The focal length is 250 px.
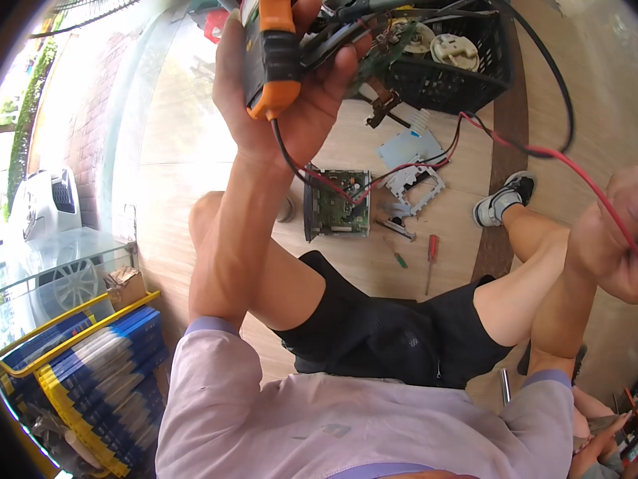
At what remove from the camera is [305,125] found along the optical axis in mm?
181

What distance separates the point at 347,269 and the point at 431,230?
0.29m

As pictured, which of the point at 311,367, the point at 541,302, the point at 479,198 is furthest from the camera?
the point at 479,198

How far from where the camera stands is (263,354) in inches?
34.54

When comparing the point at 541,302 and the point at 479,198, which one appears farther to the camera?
the point at 479,198

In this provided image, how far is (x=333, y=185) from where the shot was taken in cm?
68.8

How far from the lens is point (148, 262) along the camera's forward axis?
0.99m

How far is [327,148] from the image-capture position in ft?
2.37

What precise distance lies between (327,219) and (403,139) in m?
0.33

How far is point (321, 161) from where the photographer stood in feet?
2.40

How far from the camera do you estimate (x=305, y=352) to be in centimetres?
43.0

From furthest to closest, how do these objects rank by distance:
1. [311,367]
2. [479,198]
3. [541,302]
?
[479,198]
[311,367]
[541,302]

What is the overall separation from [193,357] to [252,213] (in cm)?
16.5

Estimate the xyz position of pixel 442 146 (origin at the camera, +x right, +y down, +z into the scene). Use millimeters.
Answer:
(355, -277, 615)

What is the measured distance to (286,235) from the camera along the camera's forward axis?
76.7 cm

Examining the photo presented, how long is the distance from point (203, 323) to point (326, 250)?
0.54 metres

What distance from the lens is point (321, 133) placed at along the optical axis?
18.9 centimetres

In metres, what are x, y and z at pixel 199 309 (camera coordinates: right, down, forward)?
(-0.146, 0.083, 0.263)

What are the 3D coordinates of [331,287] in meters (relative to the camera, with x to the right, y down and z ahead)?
(0.026, 0.103, 0.517)

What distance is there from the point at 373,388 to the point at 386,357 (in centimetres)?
6.0

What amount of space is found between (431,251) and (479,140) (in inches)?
15.15
